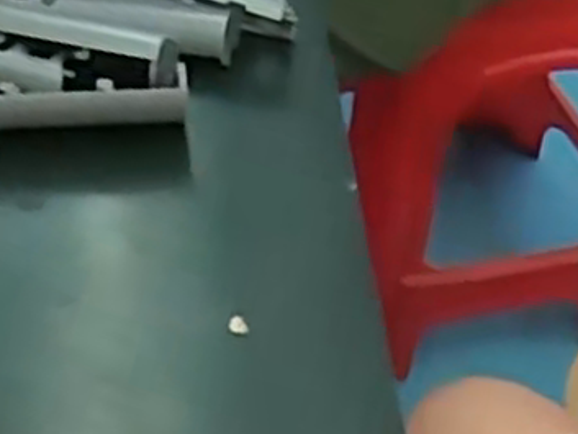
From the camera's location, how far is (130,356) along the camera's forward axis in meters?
0.371

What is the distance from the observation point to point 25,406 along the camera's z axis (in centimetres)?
35.4

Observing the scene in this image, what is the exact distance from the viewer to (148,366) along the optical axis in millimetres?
369

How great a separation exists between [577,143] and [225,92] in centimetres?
126.6

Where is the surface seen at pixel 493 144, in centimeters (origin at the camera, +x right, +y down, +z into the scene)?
(29.5, -10.4, 170.3)

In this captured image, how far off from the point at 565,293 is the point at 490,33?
37.4cm

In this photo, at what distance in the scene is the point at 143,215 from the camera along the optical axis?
16.51 inches

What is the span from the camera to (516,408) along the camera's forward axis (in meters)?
0.703

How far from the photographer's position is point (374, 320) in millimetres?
380

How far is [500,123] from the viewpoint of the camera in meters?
1.665

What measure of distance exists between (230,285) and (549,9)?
0.827m

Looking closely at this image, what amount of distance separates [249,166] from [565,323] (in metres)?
1.053

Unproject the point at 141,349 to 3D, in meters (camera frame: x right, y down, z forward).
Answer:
(-0.047, 0.042, 0.373)

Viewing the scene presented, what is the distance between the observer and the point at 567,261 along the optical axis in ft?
4.342

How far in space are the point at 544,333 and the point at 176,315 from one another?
1098 millimetres

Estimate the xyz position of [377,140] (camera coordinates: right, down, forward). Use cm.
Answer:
(9.3, -8.1, 123.8)

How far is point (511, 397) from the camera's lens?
712 mm

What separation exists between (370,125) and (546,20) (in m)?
0.206
